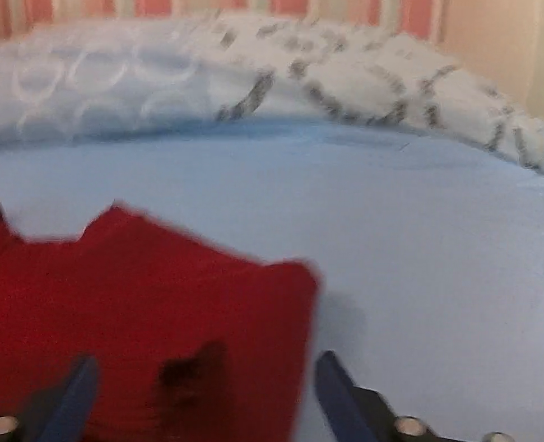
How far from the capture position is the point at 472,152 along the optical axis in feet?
1.54

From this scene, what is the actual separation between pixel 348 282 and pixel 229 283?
0.294 ft

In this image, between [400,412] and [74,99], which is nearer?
[400,412]

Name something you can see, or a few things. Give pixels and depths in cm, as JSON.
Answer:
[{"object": "light blue bed sheet", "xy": [426, 257], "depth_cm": 28.5}]

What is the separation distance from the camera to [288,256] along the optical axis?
0.27 m

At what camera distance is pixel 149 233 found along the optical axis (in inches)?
9.70

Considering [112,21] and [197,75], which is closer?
[197,75]

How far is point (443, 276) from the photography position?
0.27 meters

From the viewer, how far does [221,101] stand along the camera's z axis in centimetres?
42.3

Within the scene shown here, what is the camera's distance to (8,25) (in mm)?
1043

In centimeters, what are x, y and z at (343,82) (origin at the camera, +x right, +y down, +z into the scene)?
(10.3, -18.9, 44.1)

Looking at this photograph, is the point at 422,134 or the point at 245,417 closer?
the point at 245,417

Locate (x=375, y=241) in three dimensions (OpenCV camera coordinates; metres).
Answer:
(0.091, 0.015, 0.294)

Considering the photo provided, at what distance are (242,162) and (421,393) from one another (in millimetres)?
297

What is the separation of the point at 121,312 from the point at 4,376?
8.4cm

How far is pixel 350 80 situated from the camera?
445mm

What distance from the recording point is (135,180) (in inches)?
13.62

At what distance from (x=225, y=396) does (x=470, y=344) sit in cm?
18.2
